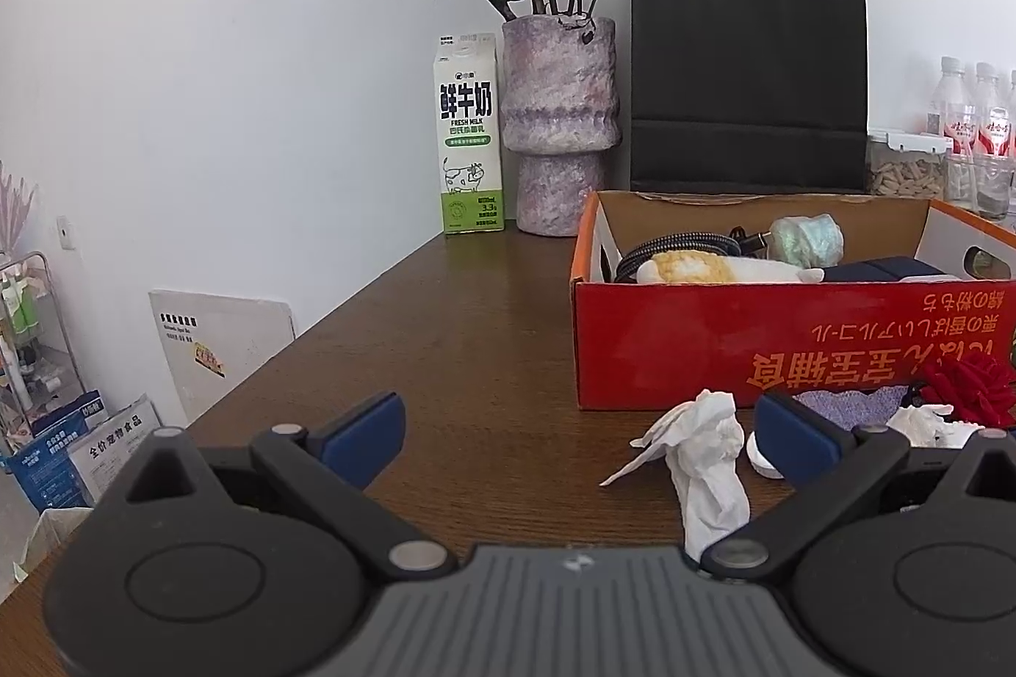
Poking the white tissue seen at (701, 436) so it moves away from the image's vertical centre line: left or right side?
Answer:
left
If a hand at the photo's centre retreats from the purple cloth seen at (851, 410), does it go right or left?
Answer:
left
